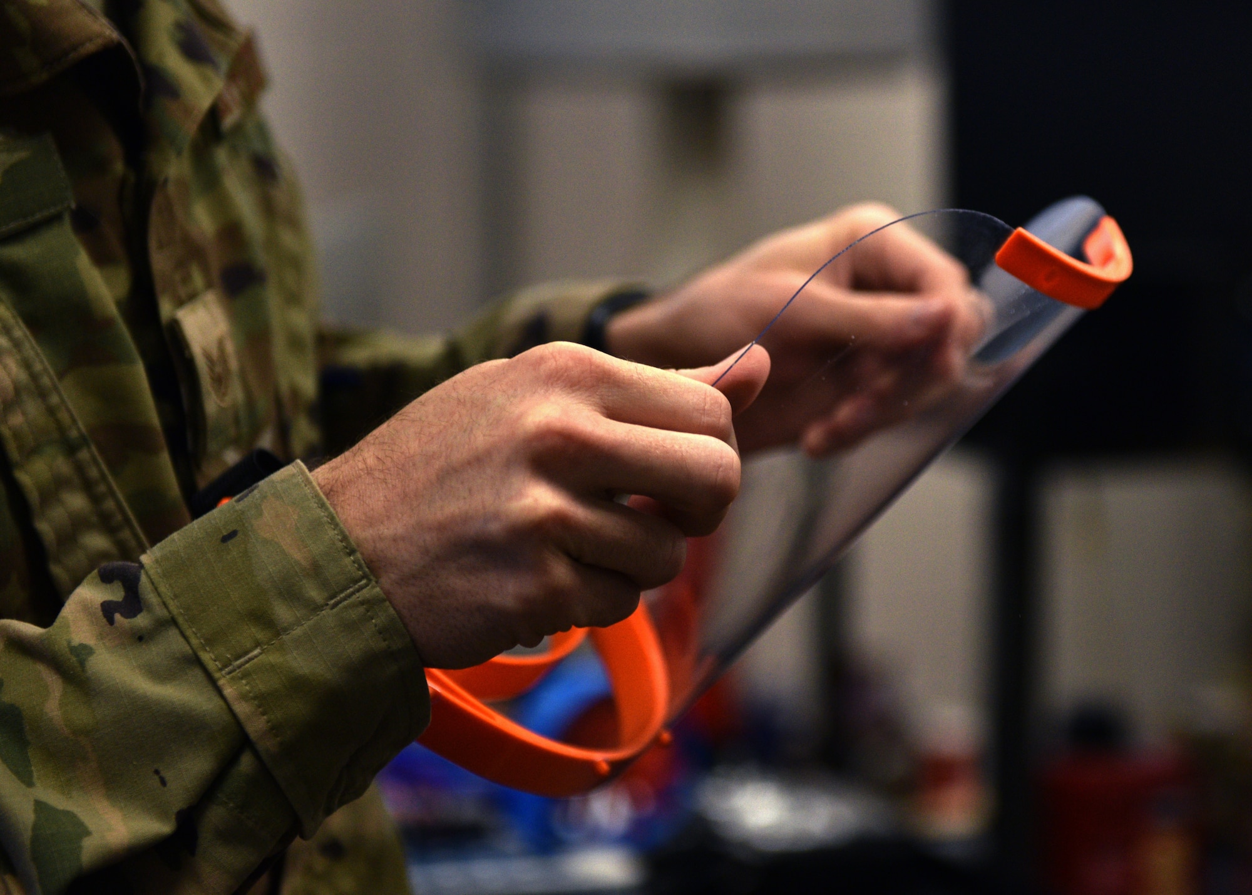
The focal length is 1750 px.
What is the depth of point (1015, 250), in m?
0.54
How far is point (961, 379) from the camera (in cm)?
60.7
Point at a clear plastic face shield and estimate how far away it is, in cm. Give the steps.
Position in the image: (815, 494)
Edge pixels: (494, 780), (1085, 198)
Size in the image = √((1085 − 494)² + (780 − 198)²) = 829 px
Real size ≈ 28.4 cm
Depth = focal length × real size / size in the image = 1750 × 28.4 / 829 = 60.0 cm
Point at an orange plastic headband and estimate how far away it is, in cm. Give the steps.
Position in the image: (546, 755)
Edge pixels: (431, 750), (668, 684)
Size in the image = √((668 − 431)² + (750 − 684)²) = 246 px
Real size ≈ 7.7 cm
Depth = focal length × real size / size in the image = 1750 × 7.7 / 246 = 54.8 cm
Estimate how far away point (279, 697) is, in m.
0.48
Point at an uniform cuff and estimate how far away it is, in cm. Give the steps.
Position in the image: (297, 638)
Edge pixels: (229, 503), (367, 783)
Size in the image = √((367 − 229)² + (783 − 503)²) = 312 px
Real size ≈ 8.6 cm
Depth = focal length × real size / size in the image = 1750 × 8.6 / 312 = 48.2 cm
